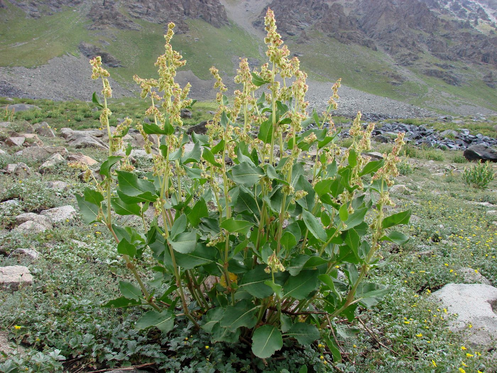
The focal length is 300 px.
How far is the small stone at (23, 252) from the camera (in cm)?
304.7
